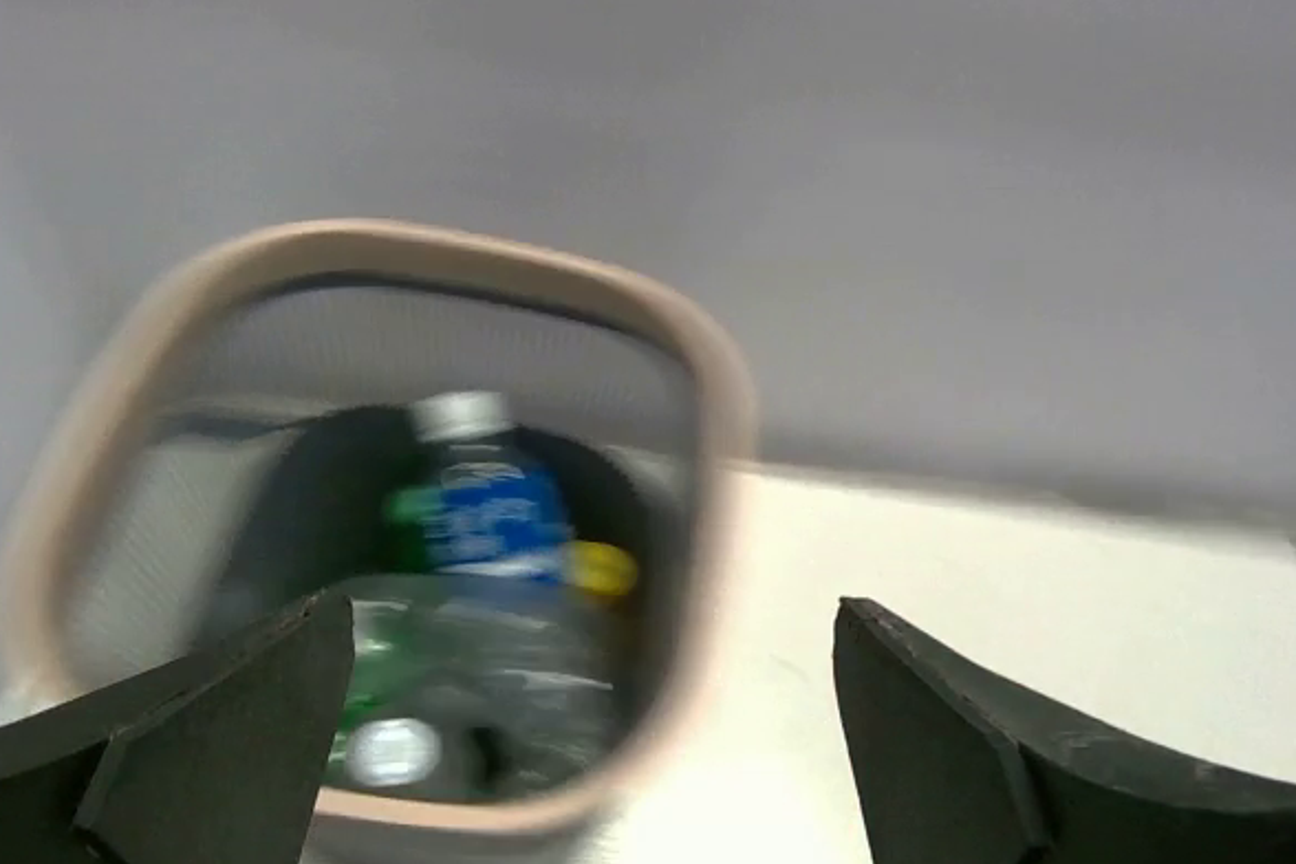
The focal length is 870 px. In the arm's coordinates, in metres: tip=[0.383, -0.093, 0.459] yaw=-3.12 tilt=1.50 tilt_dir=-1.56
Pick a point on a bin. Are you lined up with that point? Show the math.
Bin: pixel (203, 490)
Spot straight below the gripper: (534, 844)
Offset right in the image ≈ -0.165 m
Offset up in the image ≈ 0.176 m
Image right, in the arm's axes = (cos(yaw), sin(yaw)) = (cos(-3.12), sin(-3.12)) = (-1.000, -0.022)
Image up, in the arm's axes = (-sin(yaw), cos(yaw)) = (0.022, -1.000)
Move = offset right × image right + offset up × image up = -0.165 × (-1.000, -0.022) + 0.176 × (0.022, -1.000) = (0.169, -0.172) m
New position = tip + move = (0.383, -0.093) + (0.169, -0.172) = (0.552, -0.265) m
Distance to move = √(0.169² + (-0.172)²) = 0.241 m
Lined up (within 0.02 m)? 0.241 ≥ 0.02, so no
